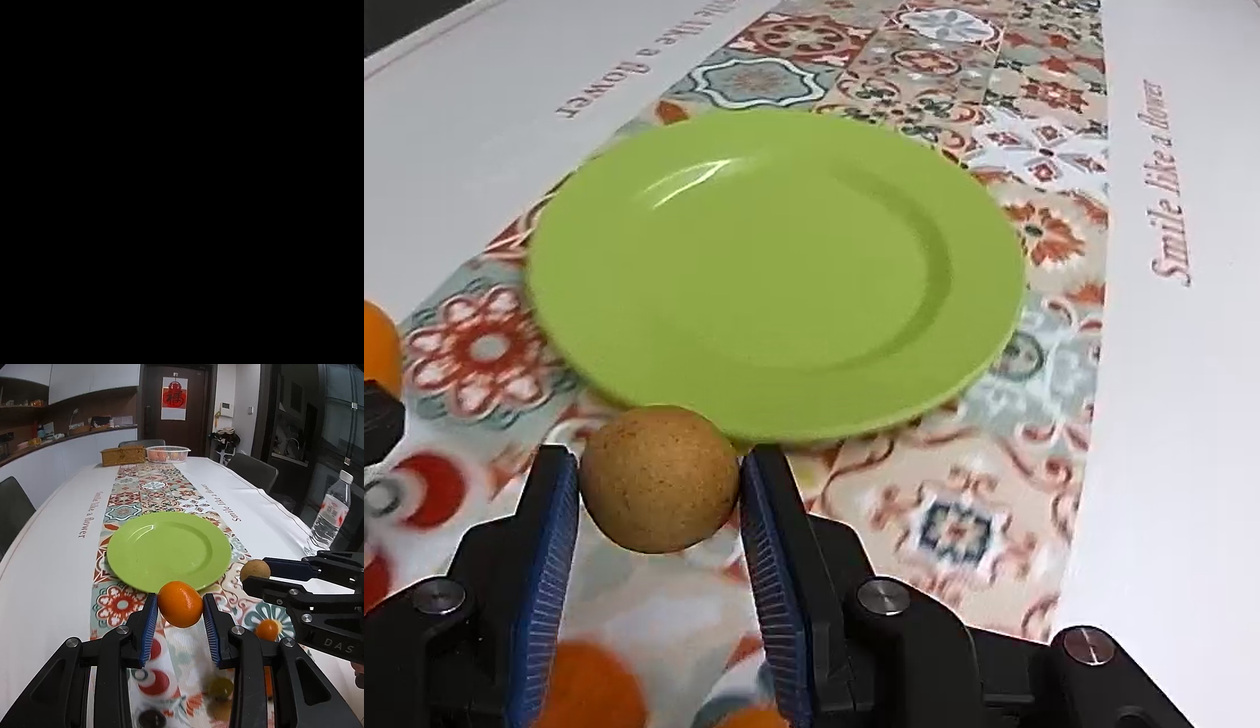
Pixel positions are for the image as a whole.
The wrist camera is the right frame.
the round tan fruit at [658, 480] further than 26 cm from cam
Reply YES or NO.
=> NO
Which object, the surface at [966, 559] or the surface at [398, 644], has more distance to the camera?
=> the surface at [966, 559]
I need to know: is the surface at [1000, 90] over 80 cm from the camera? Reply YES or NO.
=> NO
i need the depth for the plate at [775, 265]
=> 31 cm
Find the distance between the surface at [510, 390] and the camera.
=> 25 cm
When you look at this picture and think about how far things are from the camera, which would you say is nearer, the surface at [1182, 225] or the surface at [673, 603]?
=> the surface at [673, 603]
